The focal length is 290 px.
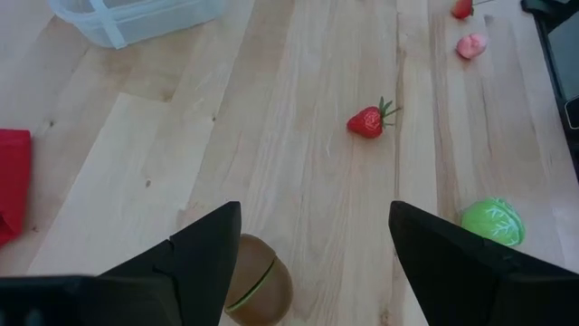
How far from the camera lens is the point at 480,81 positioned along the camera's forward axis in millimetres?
380

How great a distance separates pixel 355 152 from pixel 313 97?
76 millimetres

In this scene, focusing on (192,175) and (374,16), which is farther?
(374,16)

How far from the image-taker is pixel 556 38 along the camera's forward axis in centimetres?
44.9

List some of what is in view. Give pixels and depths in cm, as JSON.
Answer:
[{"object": "kiwi", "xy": [258, 290], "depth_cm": 19.1}]

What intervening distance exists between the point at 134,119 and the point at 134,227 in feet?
0.33

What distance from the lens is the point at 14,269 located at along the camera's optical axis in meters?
0.21

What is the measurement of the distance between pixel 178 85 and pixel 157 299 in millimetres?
277

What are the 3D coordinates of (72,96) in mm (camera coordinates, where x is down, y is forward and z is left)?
(-64, 267, 202)

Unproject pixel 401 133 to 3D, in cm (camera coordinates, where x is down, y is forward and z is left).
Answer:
(-3.5, 32.1, -12.0)

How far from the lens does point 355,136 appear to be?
1.012ft

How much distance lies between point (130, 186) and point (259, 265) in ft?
0.43

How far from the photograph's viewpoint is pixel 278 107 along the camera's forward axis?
304 mm

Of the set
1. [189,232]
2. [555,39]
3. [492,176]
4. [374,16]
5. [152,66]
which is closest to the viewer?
[189,232]

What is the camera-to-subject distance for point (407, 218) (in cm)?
9.3

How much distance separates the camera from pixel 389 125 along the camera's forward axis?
12.69 inches

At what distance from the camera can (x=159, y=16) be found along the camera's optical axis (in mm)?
274

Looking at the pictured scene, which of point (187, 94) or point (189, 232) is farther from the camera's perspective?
point (187, 94)
